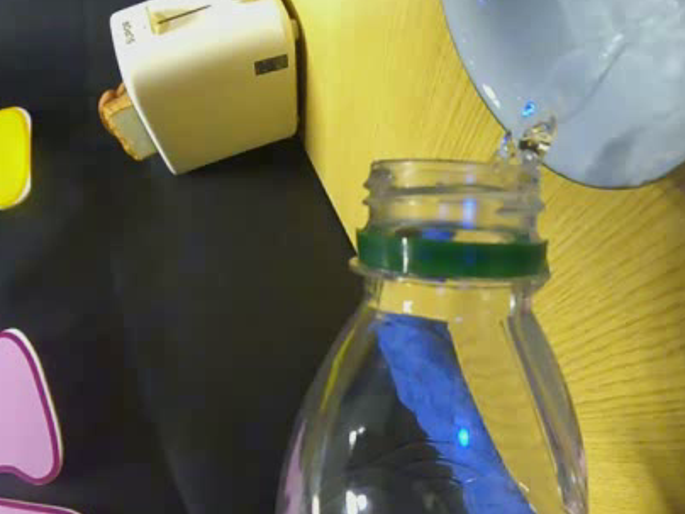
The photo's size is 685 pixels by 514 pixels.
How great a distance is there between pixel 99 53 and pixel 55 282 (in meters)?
0.329

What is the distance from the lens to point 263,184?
578 mm

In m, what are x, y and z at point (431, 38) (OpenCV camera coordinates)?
(0.043, -0.134, 0.266)

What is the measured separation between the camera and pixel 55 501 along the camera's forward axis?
374 mm

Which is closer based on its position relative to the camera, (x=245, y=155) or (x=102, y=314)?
(x=102, y=314)

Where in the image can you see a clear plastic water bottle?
(431, 453)

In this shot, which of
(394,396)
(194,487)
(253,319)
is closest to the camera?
(394,396)

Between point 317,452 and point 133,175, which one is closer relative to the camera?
point 317,452

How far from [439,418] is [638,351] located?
6.46 inches

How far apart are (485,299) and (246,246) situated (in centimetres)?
46.6

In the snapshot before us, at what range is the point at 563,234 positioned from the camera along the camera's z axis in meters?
0.227

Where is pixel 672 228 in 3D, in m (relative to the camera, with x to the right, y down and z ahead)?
(0.113, -0.014, 0.163)

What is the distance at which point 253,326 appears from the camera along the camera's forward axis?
0.491 meters

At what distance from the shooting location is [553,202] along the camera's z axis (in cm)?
22.5

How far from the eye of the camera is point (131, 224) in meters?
0.520

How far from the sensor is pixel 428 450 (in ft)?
0.262

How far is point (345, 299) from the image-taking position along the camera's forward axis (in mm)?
526
